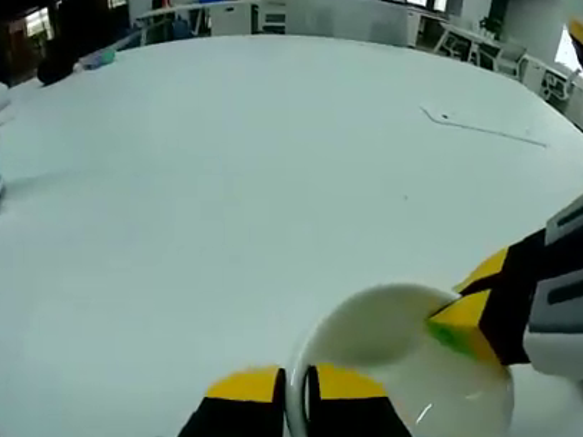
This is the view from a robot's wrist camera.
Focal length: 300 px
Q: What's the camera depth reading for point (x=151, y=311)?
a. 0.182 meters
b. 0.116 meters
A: a. 0.182 meters
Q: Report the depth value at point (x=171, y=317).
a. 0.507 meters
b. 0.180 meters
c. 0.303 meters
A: b. 0.180 meters
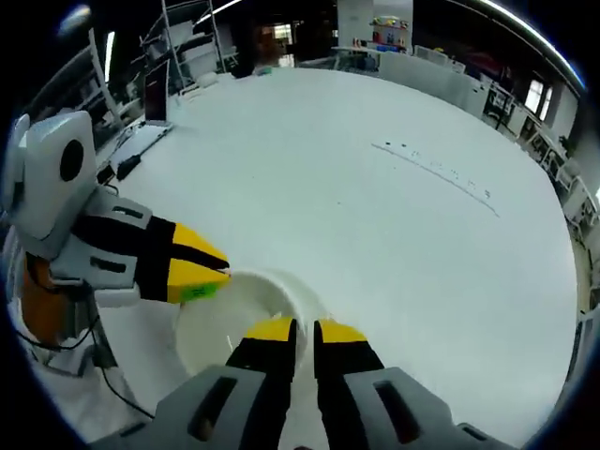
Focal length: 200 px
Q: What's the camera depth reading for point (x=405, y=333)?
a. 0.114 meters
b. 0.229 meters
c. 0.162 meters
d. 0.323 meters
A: c. 0.162 meters
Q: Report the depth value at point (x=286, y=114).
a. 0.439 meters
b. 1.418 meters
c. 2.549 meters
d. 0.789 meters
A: a. 0.439 meters
